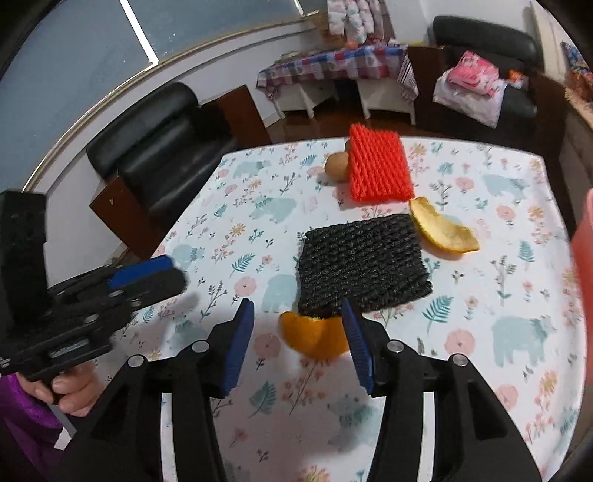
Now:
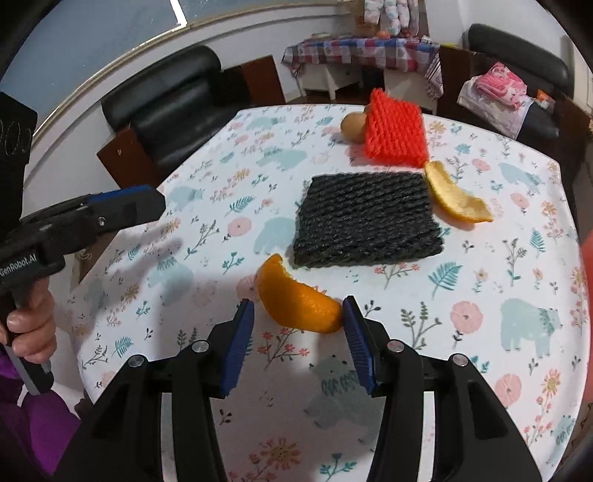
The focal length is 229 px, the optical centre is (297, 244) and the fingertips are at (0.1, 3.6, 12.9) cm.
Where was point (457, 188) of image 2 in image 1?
[443, 220]
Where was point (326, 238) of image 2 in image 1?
[326, 296]
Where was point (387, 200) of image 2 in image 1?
[377, 248]
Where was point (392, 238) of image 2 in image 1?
[385, 289]
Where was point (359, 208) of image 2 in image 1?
[352, 260]
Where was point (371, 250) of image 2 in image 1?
[367, 303]
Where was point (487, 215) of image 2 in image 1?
[474, 243]
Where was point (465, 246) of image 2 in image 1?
[455, 277]
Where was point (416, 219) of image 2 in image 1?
[406, 264]
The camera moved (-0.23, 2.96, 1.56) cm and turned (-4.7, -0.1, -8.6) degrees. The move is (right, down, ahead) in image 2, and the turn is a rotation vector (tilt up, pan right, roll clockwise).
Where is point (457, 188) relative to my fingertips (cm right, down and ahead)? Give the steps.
In image 1: (443, 220)
Lens distortion: too large to triangulate
Depth by eye ≈ 14.7 cm
Right of the camera ≈ 12.9 cm
Down from the camera ≈ -4.5 cm
From the fingertips = (right, down, depth) − fingertips = (12.9, -4.5, 14.7) − (0.1, 3.6, 12.9) = (12.8, -8.1, 1.8) cm
Is that point where the fingertips would close? no
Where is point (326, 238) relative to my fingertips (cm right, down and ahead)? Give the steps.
In image 1: (326, 296)
Lens distortion: small
Without the rotation = (326, 296) rotated by (4.7, 0.1, 8.6) degrees = (319, 280)
Shift in y = 280 − 238 = 42 px
Pixels from centre = 280 − 244 = 36 px
Depth = (focal length × move down − pixels from centre × move ahead) / shift = (229 × 2.96 − 36 × 1.56) / 42 = (677.84 − 56.16) / 42 = 621.68 / 42 = 14.8 cm
Right of the camera = (x − centre x) × depth / focal length = (326 − 297) × 14.8 / 229 = 1.9 cm
Down from the camera = (y − centre y) × depth / focal length = (238 − 244) × 14.8 / 229 = -0.4 cm
From the fingertips = (right, down, depth) − fingertips = (1.9, -0.4, 14.8) − (0.1, 3.6, 12.9) = (1.8, -4.0, 1.9) cm
Is that point where the fingertips would close? no
